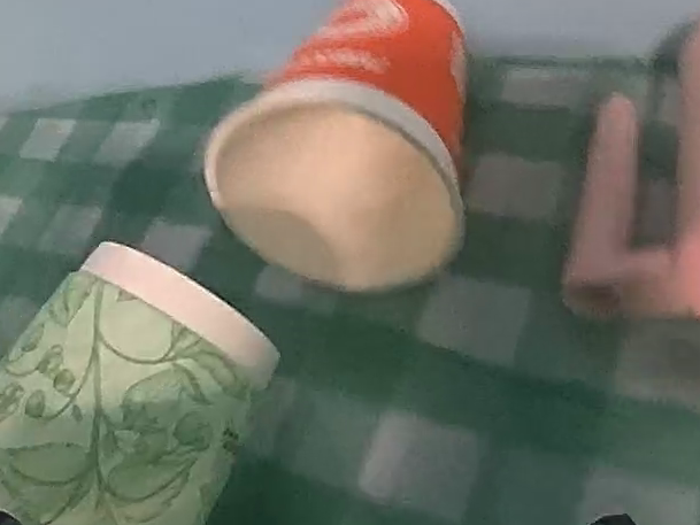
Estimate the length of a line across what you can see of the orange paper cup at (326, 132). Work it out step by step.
True span ≈ 7.9 cm
Endpoints: (213, 131), (459, 135)
Span in the image = √((459 − 213)² + (135 − 131)²) = 246 px
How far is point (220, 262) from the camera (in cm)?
29.5
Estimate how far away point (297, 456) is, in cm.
23.8
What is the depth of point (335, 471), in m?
0.231
